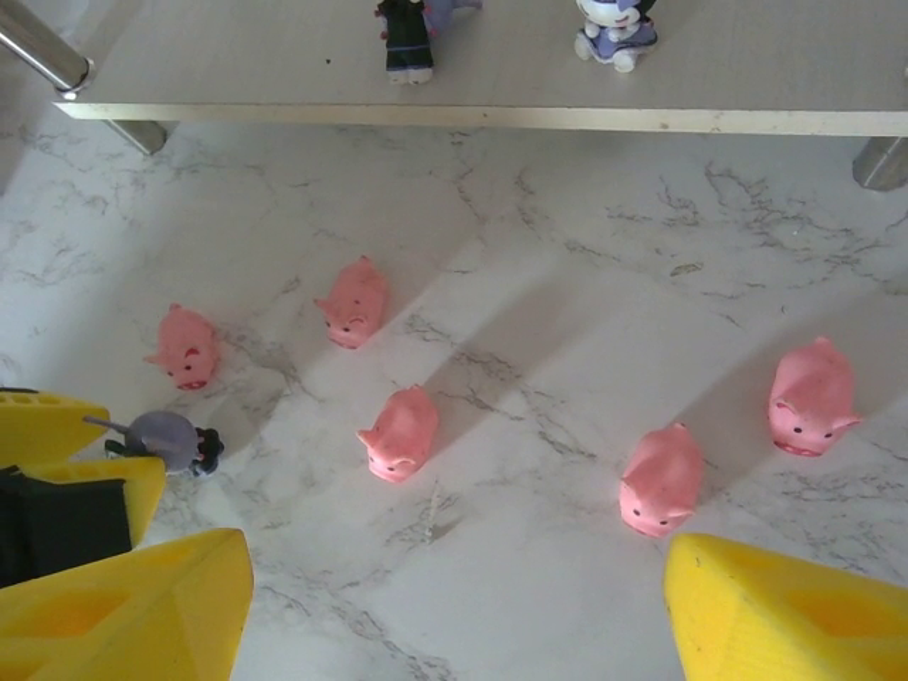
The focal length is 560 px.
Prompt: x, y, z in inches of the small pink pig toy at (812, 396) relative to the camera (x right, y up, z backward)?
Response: 5.8, -0.8, -9.0

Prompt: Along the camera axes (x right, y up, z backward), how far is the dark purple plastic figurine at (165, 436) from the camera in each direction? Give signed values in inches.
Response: -5.6, -1.8, -10.9

